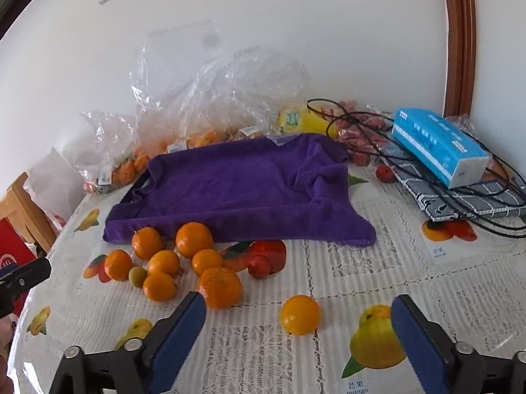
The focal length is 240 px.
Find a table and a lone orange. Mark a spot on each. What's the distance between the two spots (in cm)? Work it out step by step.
Table: at (470, 287), depth ≈ 20.3 cm
Lone orange: at (300, 314), depth ≈ 18.8 cm
Difference across the image ≈ 17.9 cm
Depth difference = 20.3 - 18.8 = 1.5 cm
Total distance = sqrt(difference across the image^2 + depth difference^2) = sqrt(17.9^2 + 1.5^2) = 18.0 cm
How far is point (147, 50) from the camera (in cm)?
26.5
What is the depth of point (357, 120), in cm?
40.1
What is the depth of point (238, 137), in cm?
42.8
